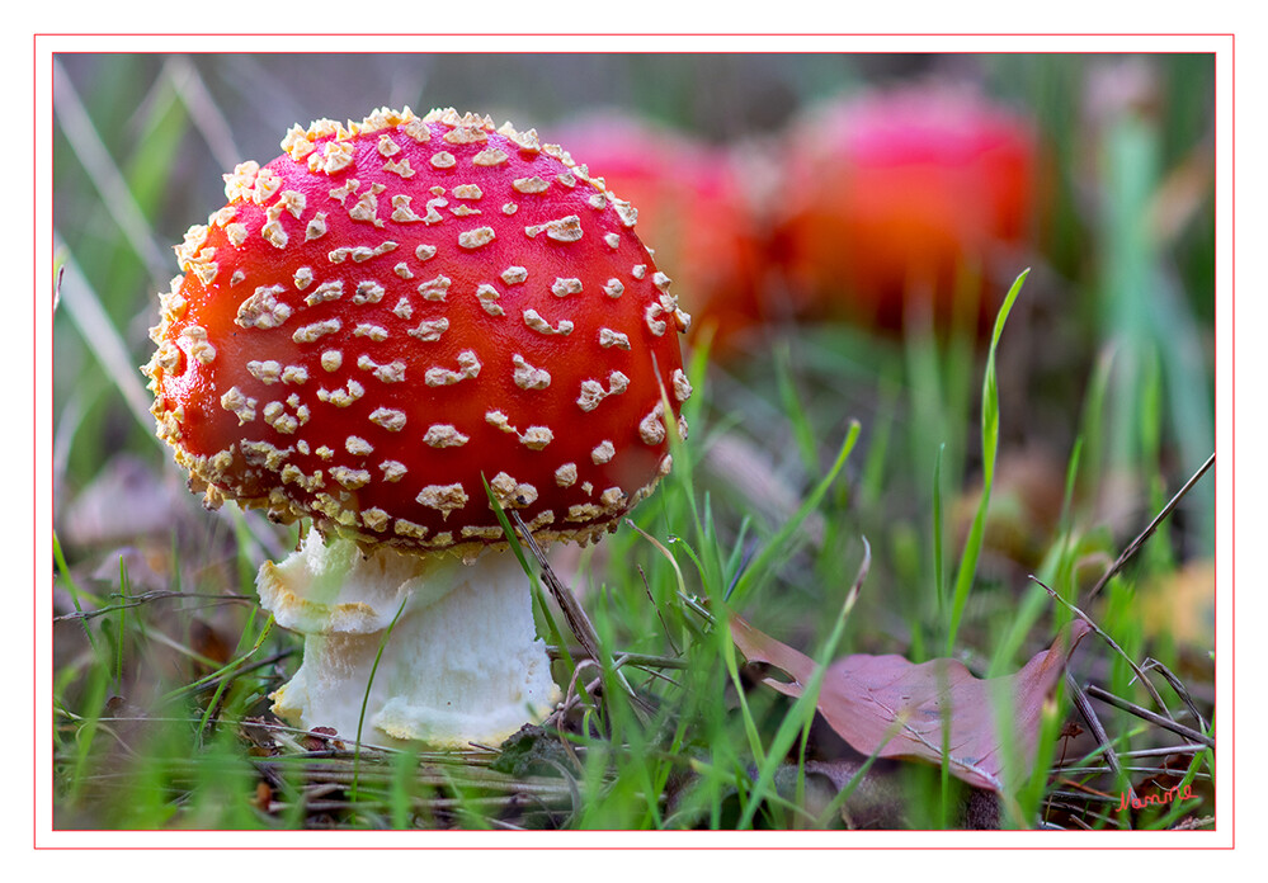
> Can you tell how far the dry brown leaf at [922, 703] is from the camera?
9.9 inches
> Could you tell me how far apart the fly agaric mushroom at [419, 402] and the spot at [738, 268] really are?
10.5 inches
> In this picture, how far from the camera is the fly agaric mushroom at [419, 402]?
9.3 inches
> Where along the depth axis is the mushroom stem at [424, 652], counting from the camera?
10.4 inches
> Need depth of the blurred red mushroom in background at [903, 203] from the camera.
19.3 inches
> I want to know how far the spot at [347, 250] is from the camera.
9.4 inches
